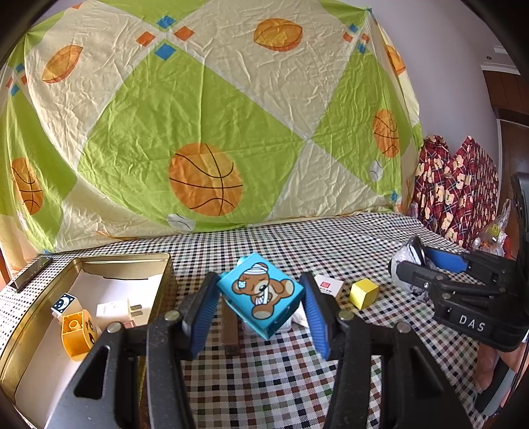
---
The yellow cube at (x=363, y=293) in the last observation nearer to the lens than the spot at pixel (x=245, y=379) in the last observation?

no

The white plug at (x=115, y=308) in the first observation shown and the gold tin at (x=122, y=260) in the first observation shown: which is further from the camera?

the gold tin

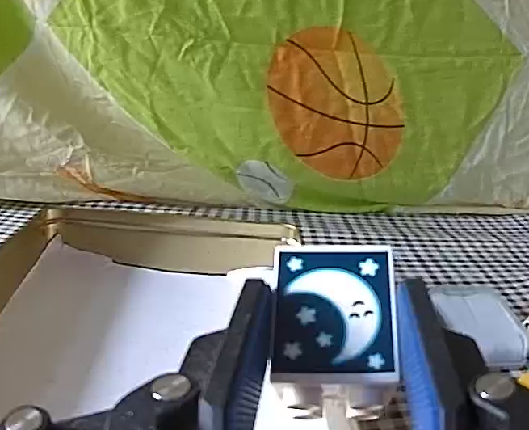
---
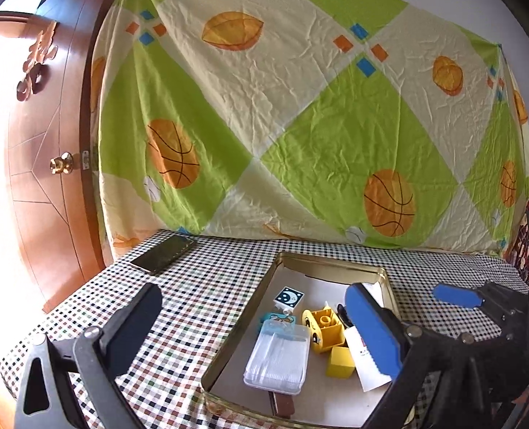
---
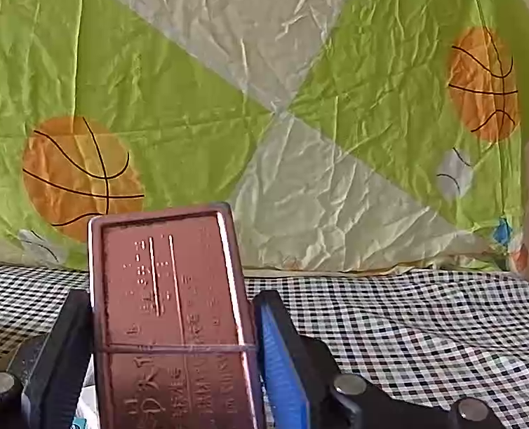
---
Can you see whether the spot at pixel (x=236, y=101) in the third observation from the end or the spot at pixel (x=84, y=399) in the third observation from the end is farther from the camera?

the spot at pixel (x=236, y=101) in the third observation from the end

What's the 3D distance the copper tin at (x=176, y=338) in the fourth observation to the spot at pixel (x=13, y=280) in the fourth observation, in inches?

18.2 in

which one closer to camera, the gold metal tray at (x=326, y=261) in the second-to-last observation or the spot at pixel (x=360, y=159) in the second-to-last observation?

the gold metal tray at (x=326, y=261) in the second-to-last observation

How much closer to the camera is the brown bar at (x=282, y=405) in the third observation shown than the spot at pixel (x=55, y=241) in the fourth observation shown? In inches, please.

14.0 in

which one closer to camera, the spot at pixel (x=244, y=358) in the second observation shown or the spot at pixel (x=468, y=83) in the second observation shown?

the spot at pixel (x=244, y=358) in the second observation shown

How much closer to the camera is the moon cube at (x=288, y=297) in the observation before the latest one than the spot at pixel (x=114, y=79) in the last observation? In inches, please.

7.0 in

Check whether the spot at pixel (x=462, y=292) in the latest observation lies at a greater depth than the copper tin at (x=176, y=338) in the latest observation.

yes

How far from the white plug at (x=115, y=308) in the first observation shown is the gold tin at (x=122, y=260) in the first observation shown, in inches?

4.0 in

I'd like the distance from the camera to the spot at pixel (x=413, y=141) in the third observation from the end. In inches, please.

20.4 in

